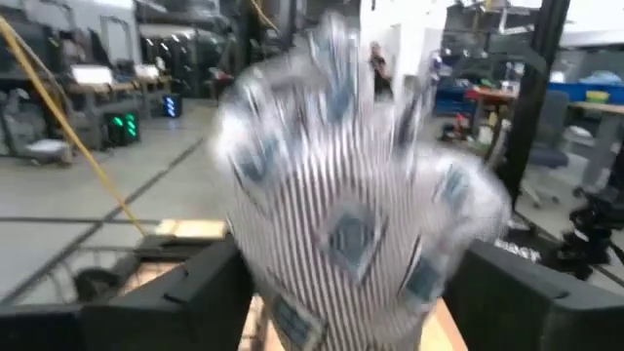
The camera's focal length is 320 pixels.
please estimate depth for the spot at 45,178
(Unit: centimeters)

Estimated at 296.6cm.

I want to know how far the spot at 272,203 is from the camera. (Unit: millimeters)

That's 72mm.

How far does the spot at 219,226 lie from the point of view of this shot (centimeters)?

Approximately 73.3cm.

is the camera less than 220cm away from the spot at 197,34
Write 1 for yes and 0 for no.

0

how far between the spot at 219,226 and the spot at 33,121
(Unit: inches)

Roughly 166.5in.

